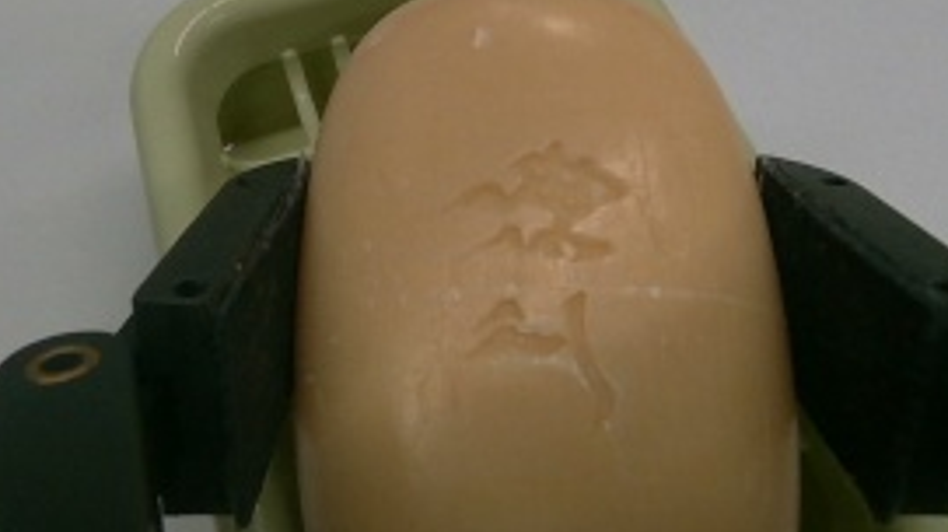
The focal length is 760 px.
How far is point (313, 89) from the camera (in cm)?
13.6
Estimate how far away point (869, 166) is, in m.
0.148
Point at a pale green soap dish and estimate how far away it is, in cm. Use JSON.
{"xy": [246, 50], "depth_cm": 12.8}
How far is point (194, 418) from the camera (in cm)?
6.8
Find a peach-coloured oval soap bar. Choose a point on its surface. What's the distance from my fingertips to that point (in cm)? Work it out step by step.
Where the fingertips would meet: pixel (516, 218), depth ≈ 11.4 cm
Peach-coloured oval soap bar: pixel (547, 407), depth ≈ 7.0 cm
Ahead = object depth - fingertip depth = 7.0 - 11.4 = -4.4 cm
Right of the fingertips ≈ -0.1 cm
Down from the fingertips ≈ 1.5 cm
Distance = sqrt(ahead^2 + right^2 + down^2) = sqrt((-4.4)^2 + (-0.1)^2 + 1.5^2) = 4.6 cm
